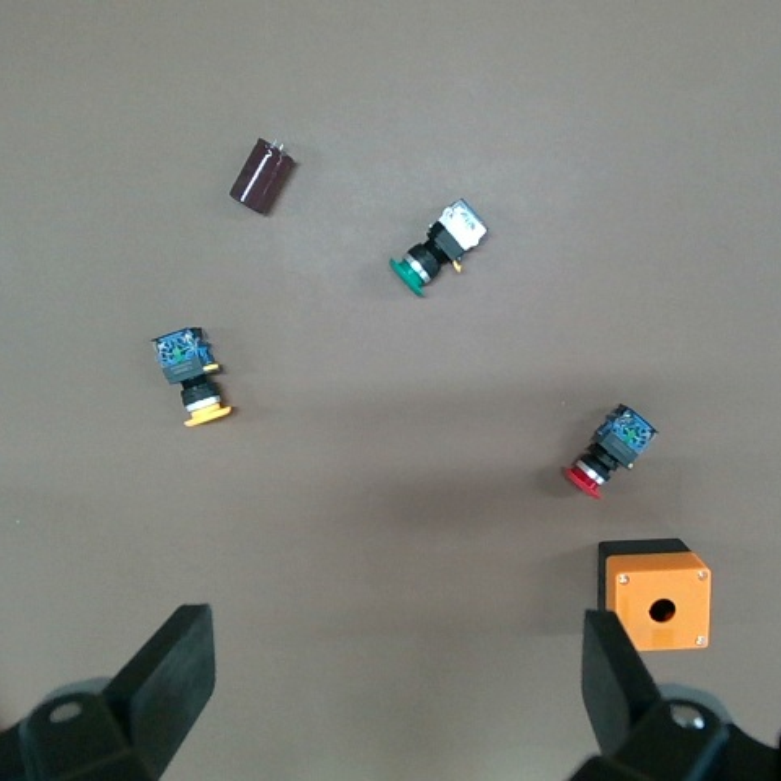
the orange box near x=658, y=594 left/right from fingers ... right 0.187 meters
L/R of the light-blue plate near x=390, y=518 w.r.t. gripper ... not in this picture
